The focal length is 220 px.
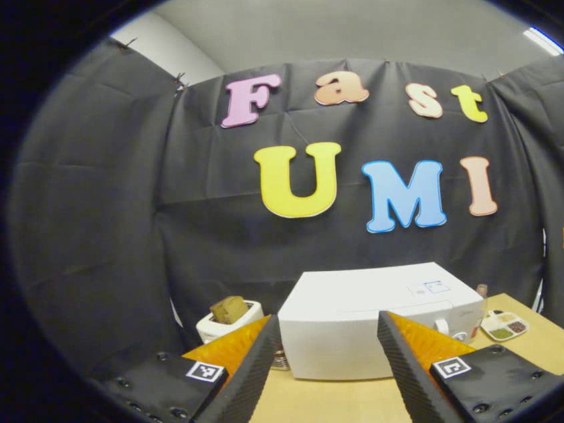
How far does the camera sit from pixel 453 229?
2.242 feet

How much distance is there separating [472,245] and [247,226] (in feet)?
3.21

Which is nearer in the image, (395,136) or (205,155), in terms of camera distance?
(395,136)

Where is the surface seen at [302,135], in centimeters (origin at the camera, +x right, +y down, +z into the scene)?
(7.5, -36.4, 84.7)

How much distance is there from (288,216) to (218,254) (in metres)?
0.34

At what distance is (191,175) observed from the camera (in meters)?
0.88

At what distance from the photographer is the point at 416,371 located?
0.05 meters

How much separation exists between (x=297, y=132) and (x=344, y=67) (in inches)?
20.86

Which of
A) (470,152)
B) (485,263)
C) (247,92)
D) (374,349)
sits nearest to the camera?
(374,349)

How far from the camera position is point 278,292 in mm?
795

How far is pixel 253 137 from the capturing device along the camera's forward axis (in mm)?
887

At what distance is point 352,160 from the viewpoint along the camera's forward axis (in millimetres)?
796

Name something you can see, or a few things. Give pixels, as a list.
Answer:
- wooden table (326,411)

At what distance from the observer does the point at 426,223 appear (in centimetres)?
70.7

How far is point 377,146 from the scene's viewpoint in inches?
30.68

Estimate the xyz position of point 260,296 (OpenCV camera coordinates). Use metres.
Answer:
(-0.101, 0.389, 0.808)

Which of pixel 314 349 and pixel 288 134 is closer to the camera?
pixel 314 349

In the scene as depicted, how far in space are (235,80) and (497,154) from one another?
57.36 inches
